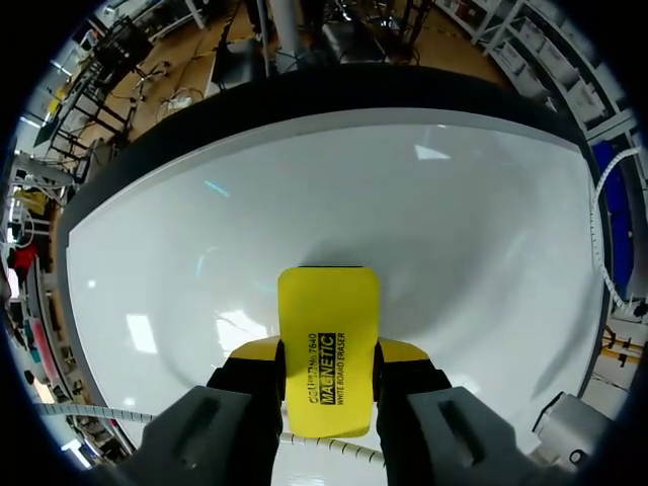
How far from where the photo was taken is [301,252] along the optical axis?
12.7 centimetres

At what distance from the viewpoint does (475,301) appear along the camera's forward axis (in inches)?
4.83

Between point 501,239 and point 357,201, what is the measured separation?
0.12 m

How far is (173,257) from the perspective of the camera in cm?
12.8

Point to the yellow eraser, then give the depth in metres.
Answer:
(329, 339), 0.089 metres

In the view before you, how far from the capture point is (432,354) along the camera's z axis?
0.12 meters

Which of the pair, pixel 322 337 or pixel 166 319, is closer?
pixel 322 337

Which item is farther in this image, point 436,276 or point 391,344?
point 436,276

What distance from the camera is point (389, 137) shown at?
0.423ft

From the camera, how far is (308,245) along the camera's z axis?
127mm

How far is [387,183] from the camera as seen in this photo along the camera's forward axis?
5.02 inches

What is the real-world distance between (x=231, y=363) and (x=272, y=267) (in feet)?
0.22

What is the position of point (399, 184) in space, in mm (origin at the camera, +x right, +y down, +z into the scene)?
(45, -40, 127)

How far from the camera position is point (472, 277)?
4.86 inches

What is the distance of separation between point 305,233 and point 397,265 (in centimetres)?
5.9

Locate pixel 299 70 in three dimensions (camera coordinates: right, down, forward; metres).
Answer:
(-0.026, -0.151, 0.133)

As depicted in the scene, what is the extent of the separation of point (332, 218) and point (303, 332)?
6.8 centimetres
